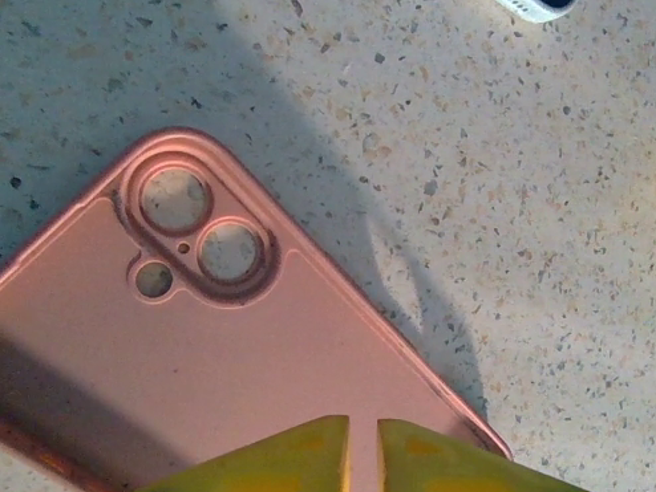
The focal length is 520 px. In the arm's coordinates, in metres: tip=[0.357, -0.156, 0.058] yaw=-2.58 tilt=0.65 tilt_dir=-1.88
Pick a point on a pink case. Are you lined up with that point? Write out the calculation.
Pink case: pixel (197, 350)
Spot straight below the gripper: (272, 377)
Gap right in the picture: about -0.019 m
Gap up in the picture: about 0.009 m
Picture right, in the arm's axes = (cos(yaw), sin(yaw)) = (cos(-2.58), sin(-2.58)) = (-0.846, -0.533)
Picture up, in the arm's axes = (-sin(yaw), cos(yaw)) = (0.533, -0.846)
Move = gap right * picture right + gap up * picture up = -0.019 * (-0.846, -0.533) + 0.009 * (0.533, -0.846) = (0.021, 0.003) m
Target = tip + move = (0.357, -0.156) + (0.021, 0.003) = (0.378, -0.153) m
Distance to move = sqrt(0.021^2 + 0.003^2) = 0.021 m
Lined up (within 0.02 m)? 0.021 >= 0.02, so no
